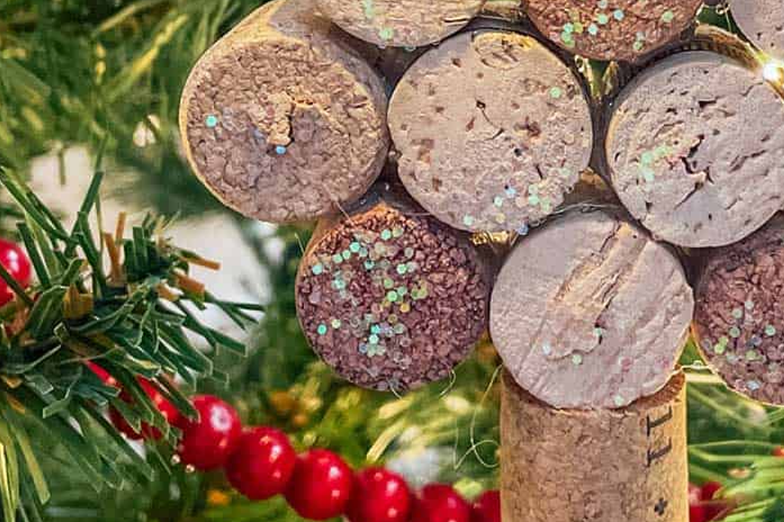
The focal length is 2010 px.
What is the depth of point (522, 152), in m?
0.241
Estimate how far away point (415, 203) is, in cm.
24.7
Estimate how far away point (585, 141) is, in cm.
24.2
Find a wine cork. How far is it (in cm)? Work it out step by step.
Pixel: (284, 115)
Opposite edges: (270, 3), (298, 221)
Size in pixels = √((298 − 270)² + (221 − 3)²) = 220 px
Real size ≈ 2.6 cm
Depth = focal length × real size ÷ size in pixels = 2010 × 2.6 ÷ 220 = 23.8 cm
